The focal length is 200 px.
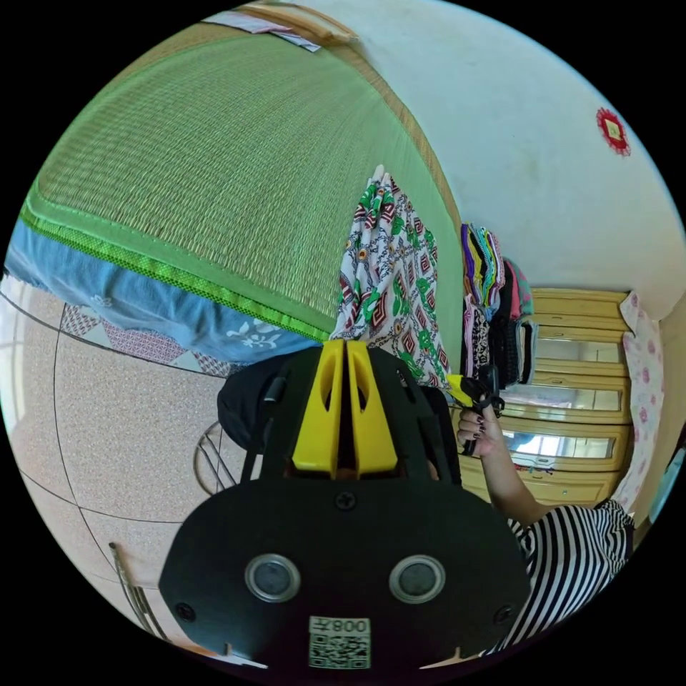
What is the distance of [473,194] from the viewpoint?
118.0 centimetres

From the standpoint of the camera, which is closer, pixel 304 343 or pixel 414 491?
pixel 414 491

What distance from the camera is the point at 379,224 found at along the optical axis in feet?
1.424

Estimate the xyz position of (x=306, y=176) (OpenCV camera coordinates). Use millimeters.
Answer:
(-82, -354, 314)

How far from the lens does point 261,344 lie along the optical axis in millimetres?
360

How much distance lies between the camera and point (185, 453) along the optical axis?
0.830m

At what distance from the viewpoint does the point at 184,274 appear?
0.186m

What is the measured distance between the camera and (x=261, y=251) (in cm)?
26.4

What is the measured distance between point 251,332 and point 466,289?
1.717m

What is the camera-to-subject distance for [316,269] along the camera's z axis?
343 mm

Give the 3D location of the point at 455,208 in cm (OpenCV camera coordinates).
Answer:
(94.1, -122.0, 132.3)

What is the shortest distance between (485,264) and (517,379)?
1026mm

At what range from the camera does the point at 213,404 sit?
3.215ft

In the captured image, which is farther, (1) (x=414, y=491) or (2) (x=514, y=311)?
(2) (x=514, y=311)

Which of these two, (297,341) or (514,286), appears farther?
(514,286)

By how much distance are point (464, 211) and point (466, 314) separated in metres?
1.022

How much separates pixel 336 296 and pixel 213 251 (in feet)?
0.763

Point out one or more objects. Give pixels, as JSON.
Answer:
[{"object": "blue sheet", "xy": [128, 300]}, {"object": "mat", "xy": [214, 179]}, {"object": "shirt", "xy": [389, 279]}]
